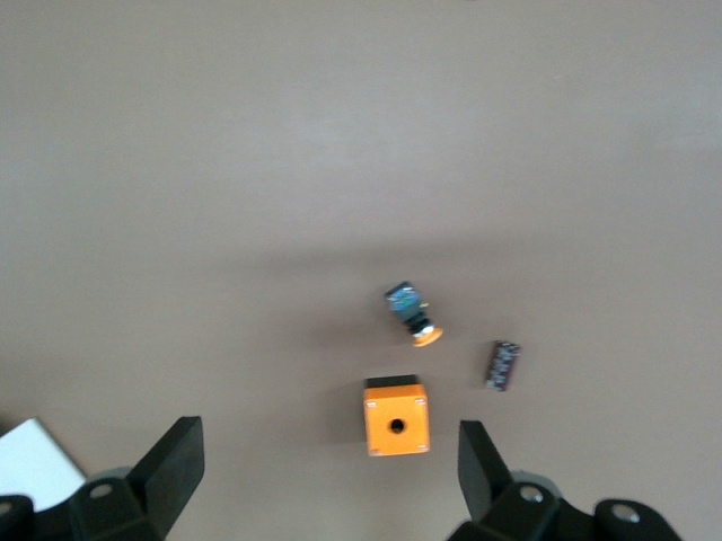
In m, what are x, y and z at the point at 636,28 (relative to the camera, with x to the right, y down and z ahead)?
(0.320, -0.286, 0.507)

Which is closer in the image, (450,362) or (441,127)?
(441,127)

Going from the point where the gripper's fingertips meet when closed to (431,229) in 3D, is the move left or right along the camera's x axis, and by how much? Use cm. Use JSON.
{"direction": "right", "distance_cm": 9.6}

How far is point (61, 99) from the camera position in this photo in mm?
515

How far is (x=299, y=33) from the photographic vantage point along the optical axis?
50.4 cm

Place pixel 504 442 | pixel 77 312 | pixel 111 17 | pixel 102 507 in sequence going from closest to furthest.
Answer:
pixel 102 507
pixel 111 17
pixel 77 312
pixel 504 442

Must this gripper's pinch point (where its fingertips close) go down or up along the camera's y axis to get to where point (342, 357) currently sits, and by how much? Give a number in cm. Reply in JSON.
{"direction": "down", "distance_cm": 5.4}

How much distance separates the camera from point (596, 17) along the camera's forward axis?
50.5 centimetres

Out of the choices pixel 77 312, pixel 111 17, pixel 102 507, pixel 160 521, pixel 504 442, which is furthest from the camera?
pixel 504 442

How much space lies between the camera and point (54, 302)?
22.12 inches

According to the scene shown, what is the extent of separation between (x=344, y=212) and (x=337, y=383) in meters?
0.229

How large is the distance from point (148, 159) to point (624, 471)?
76.8 centimetres

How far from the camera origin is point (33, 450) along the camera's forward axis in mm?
574

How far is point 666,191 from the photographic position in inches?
21.42

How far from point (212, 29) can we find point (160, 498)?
52.8 cm

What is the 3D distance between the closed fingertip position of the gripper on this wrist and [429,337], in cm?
40.0

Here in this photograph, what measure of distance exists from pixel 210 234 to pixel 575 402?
537 mm

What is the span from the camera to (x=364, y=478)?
615mm

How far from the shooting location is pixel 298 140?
0.527 m

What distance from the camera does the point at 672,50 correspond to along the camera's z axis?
0.512 metres

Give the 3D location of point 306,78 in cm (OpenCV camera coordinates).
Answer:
(-6.8, -22.9, 51.4)

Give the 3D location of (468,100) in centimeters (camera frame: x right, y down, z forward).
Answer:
(12.6, -20.6, 52.1)

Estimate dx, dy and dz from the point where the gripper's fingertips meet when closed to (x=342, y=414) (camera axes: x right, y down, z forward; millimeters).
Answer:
(-19, 135, 432)

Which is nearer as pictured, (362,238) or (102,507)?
(102,507)

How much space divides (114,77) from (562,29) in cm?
53.0

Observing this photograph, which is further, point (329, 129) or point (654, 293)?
point (654, 293)

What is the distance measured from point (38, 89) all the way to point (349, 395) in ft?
1.755
